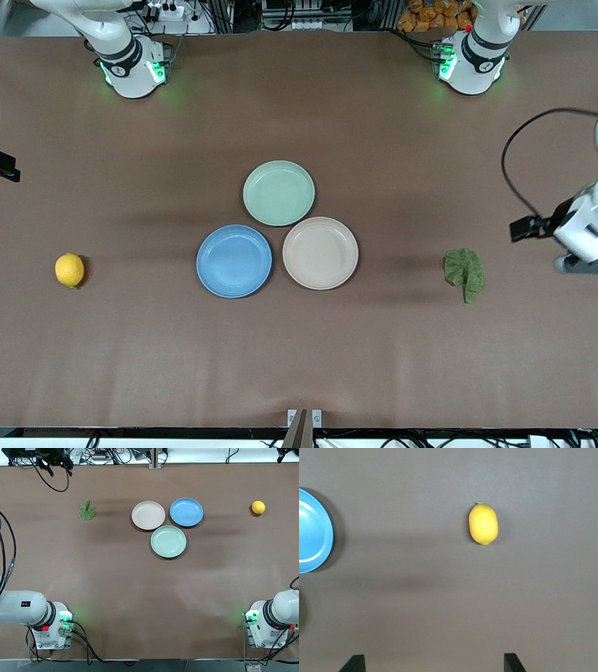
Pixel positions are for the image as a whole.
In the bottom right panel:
<question>Tell me how wide the lemon at (483, 525) is. Use inches.</question>
<answer>~2.5 inches</answer>
<question>The lemon at (483, 525): how long, in inches?</question>
<answer>~3.4 inches</answer>
<question>Depth estimate for the lemon at (483, 525), please. Use inches.</question>
<answer>~19.0 inches</answer>
